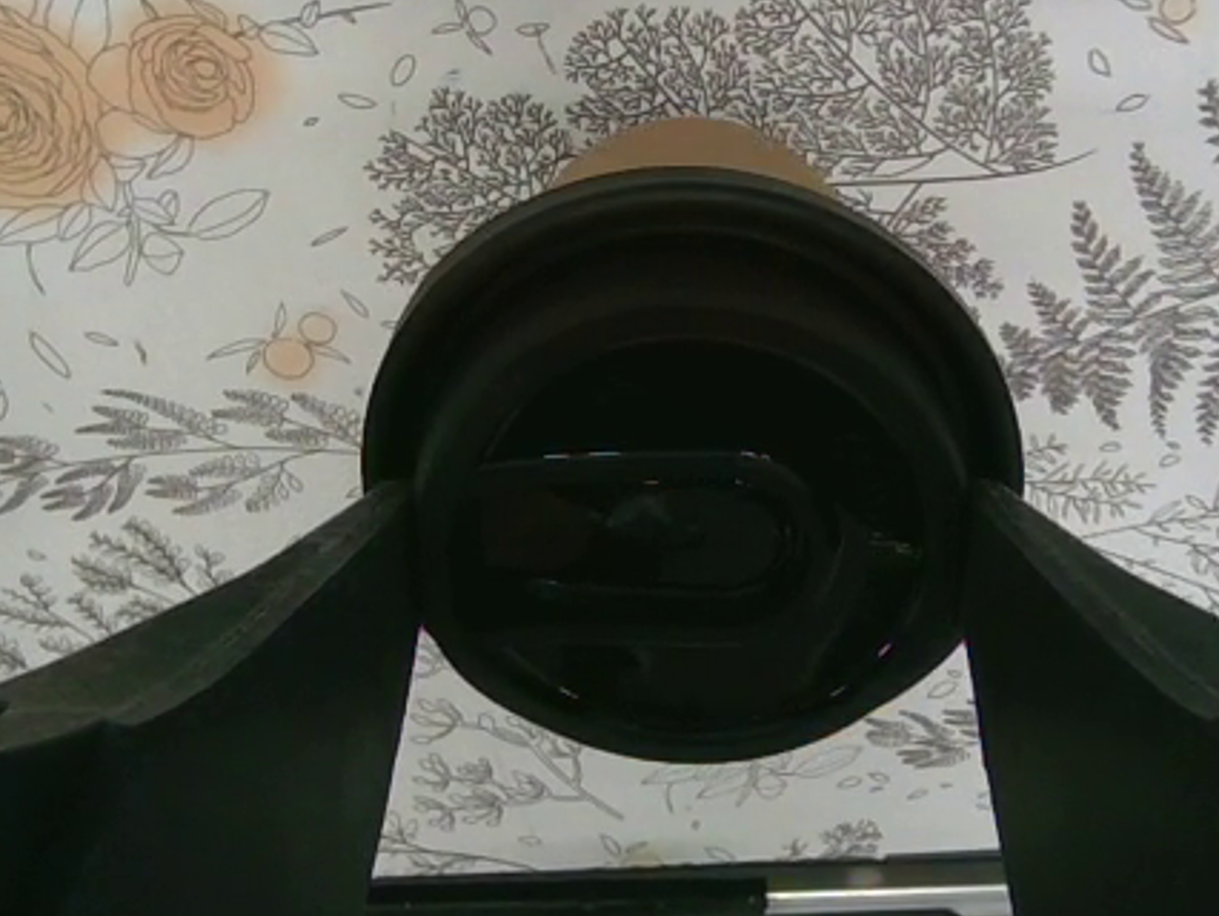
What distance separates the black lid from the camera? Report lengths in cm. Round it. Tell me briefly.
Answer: Depth: 13cm.
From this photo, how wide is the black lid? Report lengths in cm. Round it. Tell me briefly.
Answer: About 8cm.
